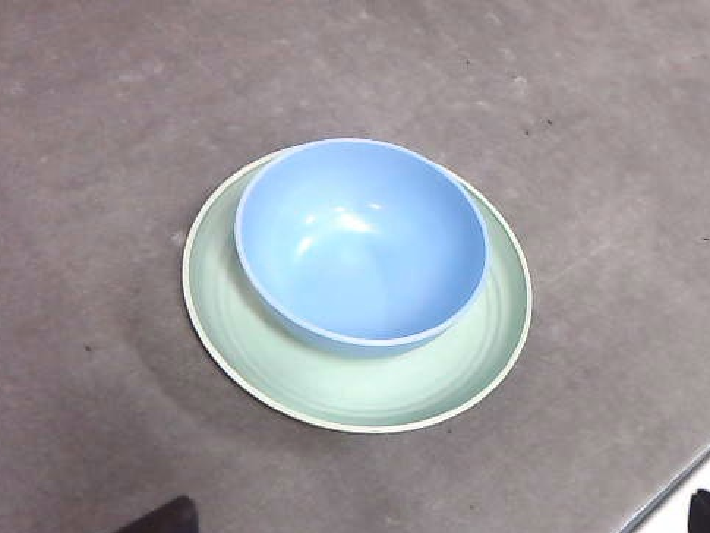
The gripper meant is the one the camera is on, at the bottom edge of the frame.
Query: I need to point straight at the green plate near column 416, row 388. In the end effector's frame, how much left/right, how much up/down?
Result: left 1.8 centimeters, down 8.3 centimeters
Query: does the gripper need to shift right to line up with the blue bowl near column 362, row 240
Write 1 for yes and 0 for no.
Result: 0
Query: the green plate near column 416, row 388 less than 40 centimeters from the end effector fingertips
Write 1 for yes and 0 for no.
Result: 1
